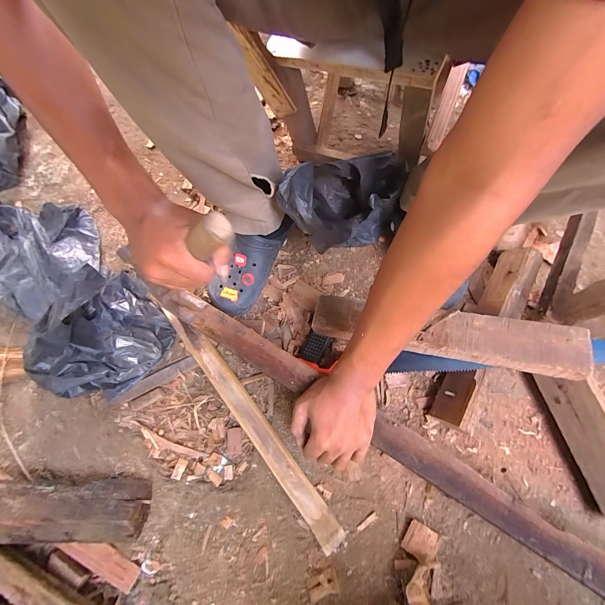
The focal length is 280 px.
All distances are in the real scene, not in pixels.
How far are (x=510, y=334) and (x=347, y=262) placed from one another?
279mm

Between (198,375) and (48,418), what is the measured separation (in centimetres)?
22.7

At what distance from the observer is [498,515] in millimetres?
328

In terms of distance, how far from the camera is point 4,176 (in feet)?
1.97

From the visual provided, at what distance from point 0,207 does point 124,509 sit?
58.1 cm

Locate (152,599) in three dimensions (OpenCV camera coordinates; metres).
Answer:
(-0.198, 0.395, 0.370)

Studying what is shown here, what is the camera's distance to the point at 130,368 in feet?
1.50

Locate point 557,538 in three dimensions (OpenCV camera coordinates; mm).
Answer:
(293, 271, 317)

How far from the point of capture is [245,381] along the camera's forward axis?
18.73 inches

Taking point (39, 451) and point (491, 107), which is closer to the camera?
point (491, 107)

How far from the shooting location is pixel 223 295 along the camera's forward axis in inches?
18.76

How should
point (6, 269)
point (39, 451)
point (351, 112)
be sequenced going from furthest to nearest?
point (351, 112), point (6, 269), point (39, 451)

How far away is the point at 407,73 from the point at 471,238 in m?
0.35

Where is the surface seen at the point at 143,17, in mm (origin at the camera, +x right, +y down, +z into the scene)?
(-108, -194, 199)

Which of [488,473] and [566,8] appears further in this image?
[488,473]

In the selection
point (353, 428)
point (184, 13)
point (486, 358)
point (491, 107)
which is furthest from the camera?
point (486, 358)

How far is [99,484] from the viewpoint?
390 mm

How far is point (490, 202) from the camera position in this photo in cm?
18.0

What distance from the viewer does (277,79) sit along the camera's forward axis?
0.48m

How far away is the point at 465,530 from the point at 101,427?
0.55 meters

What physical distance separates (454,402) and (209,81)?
1.515 feet

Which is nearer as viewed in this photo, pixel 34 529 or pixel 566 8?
pixel 566 8

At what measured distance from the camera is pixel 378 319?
0.909ft
